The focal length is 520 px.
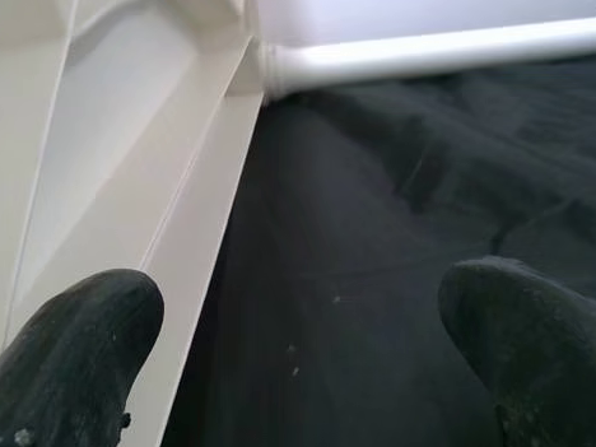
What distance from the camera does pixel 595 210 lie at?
274mm

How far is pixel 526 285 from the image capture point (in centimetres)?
8.2

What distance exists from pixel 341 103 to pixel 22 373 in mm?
426

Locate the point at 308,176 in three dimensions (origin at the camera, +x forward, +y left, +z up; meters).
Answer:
(0.341, -0.006, 0.031)

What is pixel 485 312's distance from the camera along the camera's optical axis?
8.9 cm

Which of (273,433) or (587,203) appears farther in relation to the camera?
(587,203)

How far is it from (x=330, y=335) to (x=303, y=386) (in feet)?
0.093

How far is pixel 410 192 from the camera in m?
0.310

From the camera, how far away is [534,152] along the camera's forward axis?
0.343m

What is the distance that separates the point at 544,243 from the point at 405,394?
11.5 cm

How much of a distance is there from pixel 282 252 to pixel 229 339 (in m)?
0.065

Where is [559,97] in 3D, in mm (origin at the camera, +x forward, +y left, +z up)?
(438, -211, 102)

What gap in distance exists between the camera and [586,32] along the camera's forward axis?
0.510 m

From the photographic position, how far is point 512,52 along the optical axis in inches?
20.29

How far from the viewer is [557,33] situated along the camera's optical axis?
511 mm

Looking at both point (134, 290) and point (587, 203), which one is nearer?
point (134, 290)

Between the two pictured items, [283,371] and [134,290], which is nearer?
[134,290]
